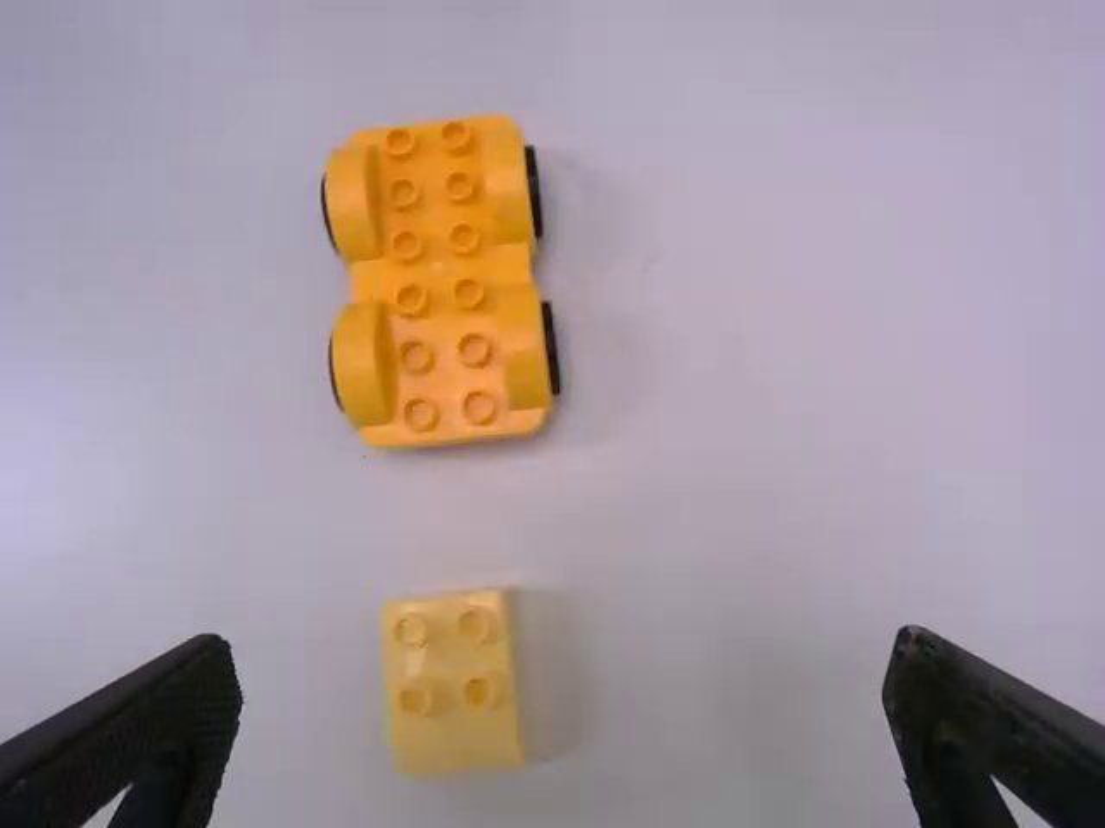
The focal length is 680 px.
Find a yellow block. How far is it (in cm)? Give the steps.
Position in the image: (446, 646)
Edges: (442, 595), (460, 770)
Size in the image = sqrt((460 - 442)^2 + (770 - 595)^2) = 176 px
Actual size ≈ 4.4 cm
Depth = focal length * actual size / size in the image = 680 * 4.4 / 176 = 17.0 cm
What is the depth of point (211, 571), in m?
0.20
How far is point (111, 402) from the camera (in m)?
0.21
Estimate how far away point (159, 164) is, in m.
0.22
